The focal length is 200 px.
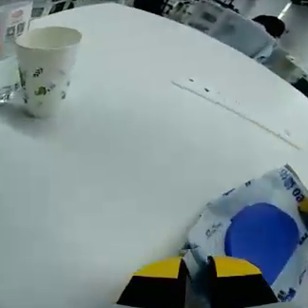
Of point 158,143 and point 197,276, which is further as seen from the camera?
point 158,143

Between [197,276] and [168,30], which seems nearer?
[197,276]

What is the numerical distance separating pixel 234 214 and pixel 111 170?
11.8 centimetres

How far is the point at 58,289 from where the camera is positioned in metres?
0.10

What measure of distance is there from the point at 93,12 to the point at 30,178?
0.62 metres

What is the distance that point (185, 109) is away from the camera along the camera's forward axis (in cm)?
27.8

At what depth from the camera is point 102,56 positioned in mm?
316

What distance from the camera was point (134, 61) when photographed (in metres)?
0.34

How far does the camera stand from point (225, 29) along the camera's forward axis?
1.15 m

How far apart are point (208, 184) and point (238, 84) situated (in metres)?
0.34

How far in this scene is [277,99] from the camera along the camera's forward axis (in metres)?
0.48

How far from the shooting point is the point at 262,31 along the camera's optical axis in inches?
41.87

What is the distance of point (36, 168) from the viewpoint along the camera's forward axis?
0.511 ft

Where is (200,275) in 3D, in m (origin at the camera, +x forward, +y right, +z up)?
(0.108, 0.027, -0.076)

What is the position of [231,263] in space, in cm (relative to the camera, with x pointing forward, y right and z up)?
(8.5, 3.7, -5.5)

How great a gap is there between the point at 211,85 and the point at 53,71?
0.976 ft

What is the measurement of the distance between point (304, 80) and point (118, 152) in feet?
9.04

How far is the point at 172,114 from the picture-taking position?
0.853 feet

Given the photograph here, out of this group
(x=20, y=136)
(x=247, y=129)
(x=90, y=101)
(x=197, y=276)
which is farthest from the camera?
(x=247, y=129)

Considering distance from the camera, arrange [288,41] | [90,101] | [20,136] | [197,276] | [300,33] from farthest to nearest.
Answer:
[288,41], [300,33], [90,101], [20,136], [197,276]

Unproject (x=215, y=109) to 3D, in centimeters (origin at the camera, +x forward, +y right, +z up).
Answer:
(30.5, 9.5, 7.1)

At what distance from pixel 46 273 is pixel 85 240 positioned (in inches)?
1.59

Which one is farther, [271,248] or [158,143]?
[158,143]
